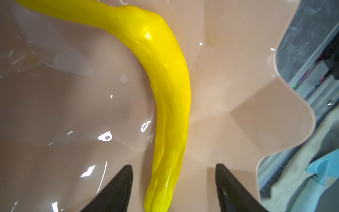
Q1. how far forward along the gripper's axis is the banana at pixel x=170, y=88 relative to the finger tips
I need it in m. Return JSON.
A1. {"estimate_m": 0.024}

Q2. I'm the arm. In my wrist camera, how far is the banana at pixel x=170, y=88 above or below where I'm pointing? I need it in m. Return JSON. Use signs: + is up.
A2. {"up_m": 0.057}

